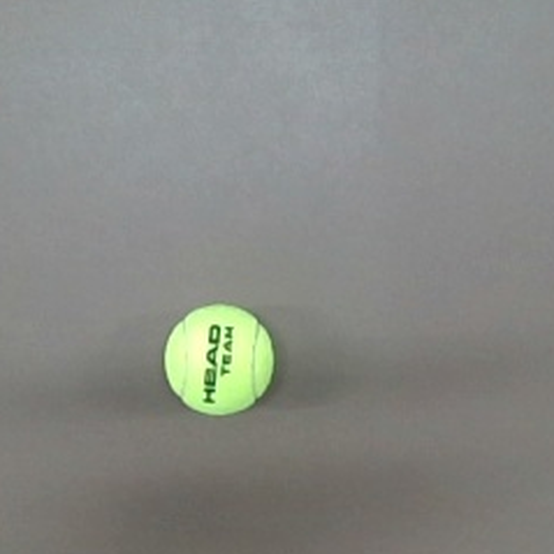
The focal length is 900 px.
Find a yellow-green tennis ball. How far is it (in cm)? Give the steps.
Location: (219, 351)
Edges: (219, 304), (219, 413)
Size in pixels = 413 - 304 = 109 px
True size ≈ 6.4 cm
Distance = focal length · true size / size in pixels = 900 · 6.4 / 109 = 52.8 cm
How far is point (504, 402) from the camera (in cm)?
58.6
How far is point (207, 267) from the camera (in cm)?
57.1
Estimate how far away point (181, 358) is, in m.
0.524
